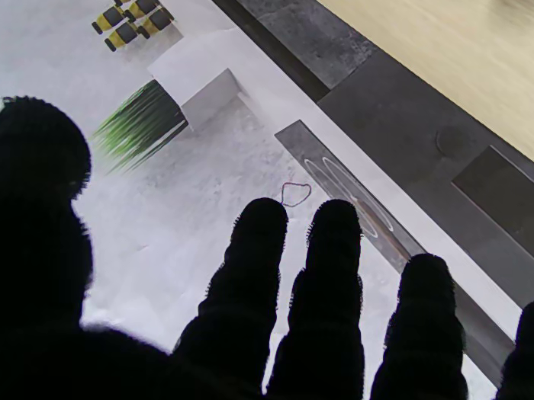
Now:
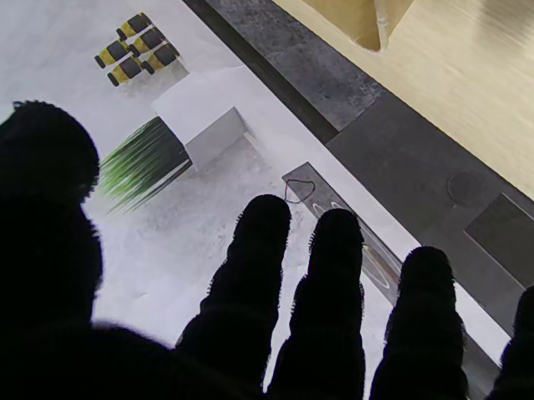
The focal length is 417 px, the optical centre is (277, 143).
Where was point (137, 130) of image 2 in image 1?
[135, 93]
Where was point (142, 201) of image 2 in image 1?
[141, 160]
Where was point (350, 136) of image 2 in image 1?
[341, 93]
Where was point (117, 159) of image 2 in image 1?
[116, 121]
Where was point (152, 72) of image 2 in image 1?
[147, 36]
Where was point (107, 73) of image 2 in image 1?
[104, 39]
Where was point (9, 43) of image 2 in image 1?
[10, 14]
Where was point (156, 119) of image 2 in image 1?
[153, 82]
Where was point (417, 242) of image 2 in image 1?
[404, 194]
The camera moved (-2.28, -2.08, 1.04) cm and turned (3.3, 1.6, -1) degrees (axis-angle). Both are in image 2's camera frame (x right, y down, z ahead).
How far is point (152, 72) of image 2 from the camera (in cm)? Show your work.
In image 1: (147, 36)
Lens distortion: small
With the camera's turn undone = (147, 36) rotated by (-3.3, -1.6, 1) degrees = (138, 58)
Disparity in x = 138 − 152 = -14 px
Pixels from centre = 138 − 277 = -139 px
Depth = (focal length × move right − pixels from centre × move ahead) ÷ disparity = (417 × (-2.28) − (-139) × 1.04) ÷ (-14) = (-950.76 − (-144.56)) ÷ (-14) = -806.2 ÷ (-14) = 57.6 cm
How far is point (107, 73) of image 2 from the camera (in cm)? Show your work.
In image 1: (104, 39)
Lens distortion: small
With the camera's turn undone = (104, 39) rotated by (-3.3, -1.6, 1) degrees = (94, 60)
Disparity in x = 94 − 107 = -13 px
Pixels from centre = 94 − 277 = -183 px
Depth = (focal length × move right − pixels from centre × move ahead) ÷ disparity = (417 × (-2.28) − (-183) × 1.04) ÷ (-13) = (-950.76 − (-190.32)) ÷ (-13) = -760.44 ÷ (-13) = 58.5 cm
